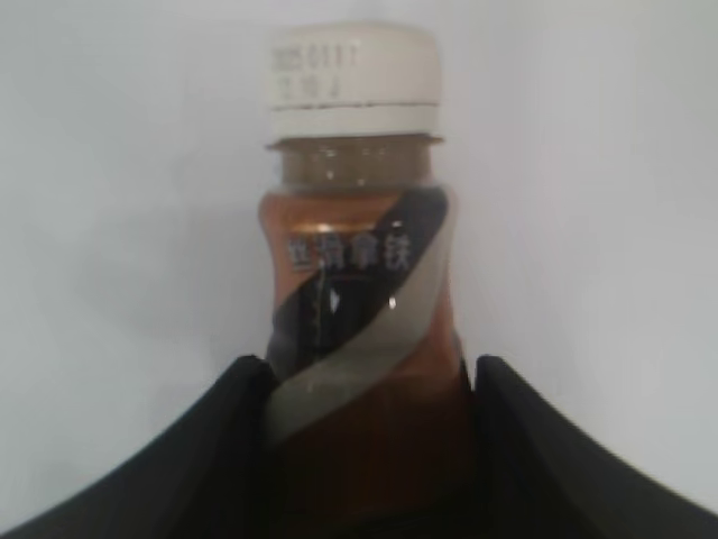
Say the depth of the bottle @ (356, 258). I need it in meters. Answer in a sentence.
The distance from the camera to the bottle @ (356, 258) comes out to 0.093m.
Say the depth of the spot at (312, 66). I need it in meters. Answer in a sentence.
The distance from the camera to the spot at (312, 66) comes out to 0.092m.
Say the depth of the spot at (107, 392). I need it in meters. Answer in a sentence.
The distance from the camera to the spot at (107, 392) comes out to 0.138m.
